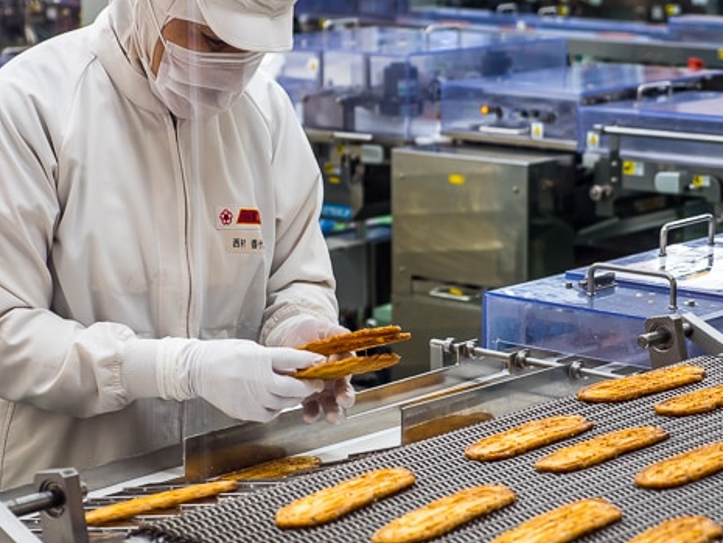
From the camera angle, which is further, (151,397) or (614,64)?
(614,64)

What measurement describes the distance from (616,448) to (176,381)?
64 centimetres

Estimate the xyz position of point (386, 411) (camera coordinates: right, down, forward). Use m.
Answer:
(0.04, 0.20, 2.26)

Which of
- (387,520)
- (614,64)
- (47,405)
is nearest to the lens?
(387,520)

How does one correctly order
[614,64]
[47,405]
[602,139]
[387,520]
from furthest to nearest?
[614,64]
[602,139]
[47,405]
[387,520]

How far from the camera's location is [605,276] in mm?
2896

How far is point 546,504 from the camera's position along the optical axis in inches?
66.1

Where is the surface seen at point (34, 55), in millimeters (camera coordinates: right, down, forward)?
(-484, -320, 2349)

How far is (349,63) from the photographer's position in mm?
6053

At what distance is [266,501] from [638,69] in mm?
4603

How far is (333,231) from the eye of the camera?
597 cm

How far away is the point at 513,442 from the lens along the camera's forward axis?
1.88m

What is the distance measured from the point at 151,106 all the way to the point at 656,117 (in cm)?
317

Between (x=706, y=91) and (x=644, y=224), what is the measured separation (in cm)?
72

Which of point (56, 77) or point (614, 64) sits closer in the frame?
point (56, 77)

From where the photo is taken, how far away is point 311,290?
2540mm

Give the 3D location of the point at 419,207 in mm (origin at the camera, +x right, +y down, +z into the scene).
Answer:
(204, -226, 5631)

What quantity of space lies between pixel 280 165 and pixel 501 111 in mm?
3270

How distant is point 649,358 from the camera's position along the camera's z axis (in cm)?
247

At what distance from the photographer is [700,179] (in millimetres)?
5047

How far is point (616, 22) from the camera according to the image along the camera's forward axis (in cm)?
785

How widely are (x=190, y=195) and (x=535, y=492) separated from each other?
33.9 inches
